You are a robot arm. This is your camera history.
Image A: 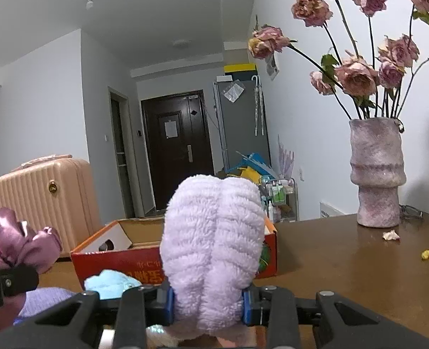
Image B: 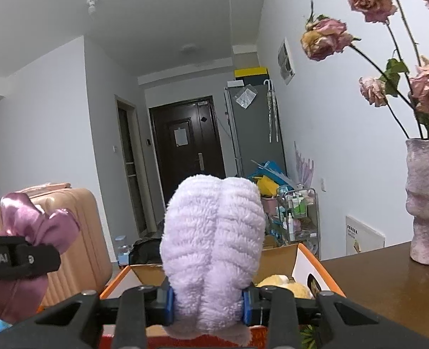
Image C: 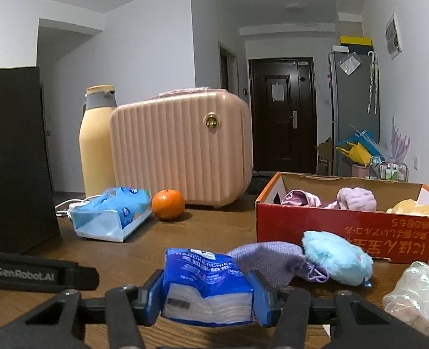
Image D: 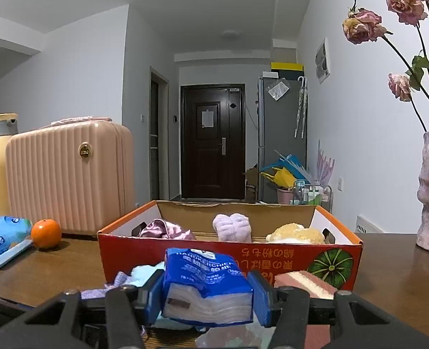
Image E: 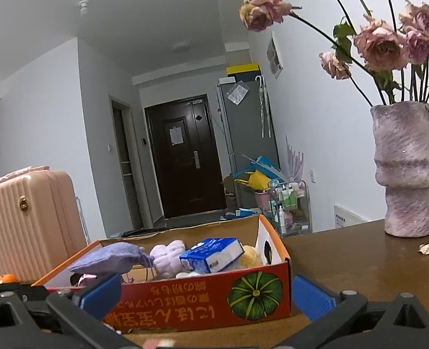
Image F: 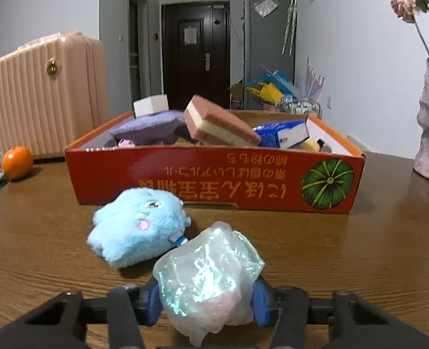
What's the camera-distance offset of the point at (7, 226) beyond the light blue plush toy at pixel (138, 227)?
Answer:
5.3 centimetres
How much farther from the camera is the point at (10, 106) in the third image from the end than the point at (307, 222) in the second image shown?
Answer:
96.5 centimetres
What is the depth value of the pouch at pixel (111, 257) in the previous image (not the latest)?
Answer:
30.2 centimetres
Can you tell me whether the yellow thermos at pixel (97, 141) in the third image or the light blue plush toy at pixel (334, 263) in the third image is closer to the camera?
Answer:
the light blue plush toy
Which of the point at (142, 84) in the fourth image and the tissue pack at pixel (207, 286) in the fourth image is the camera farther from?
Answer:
the point at (142, 84) in the fourth image
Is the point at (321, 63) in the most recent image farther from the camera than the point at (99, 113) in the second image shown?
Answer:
nope
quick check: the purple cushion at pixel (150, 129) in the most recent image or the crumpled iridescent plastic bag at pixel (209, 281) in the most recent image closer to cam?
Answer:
the crumpled iridescent plastic bag
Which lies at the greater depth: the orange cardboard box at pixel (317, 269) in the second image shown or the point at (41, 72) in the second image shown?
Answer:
the point at (41, 72) in the second image shown
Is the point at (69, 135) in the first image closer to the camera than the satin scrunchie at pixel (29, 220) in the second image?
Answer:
nope
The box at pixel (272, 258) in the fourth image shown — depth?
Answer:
28.2 centimetres
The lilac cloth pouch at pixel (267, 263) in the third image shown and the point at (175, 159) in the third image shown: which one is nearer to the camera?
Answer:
the lilac cloth pouch at pixel (267, 263) in the third image shown
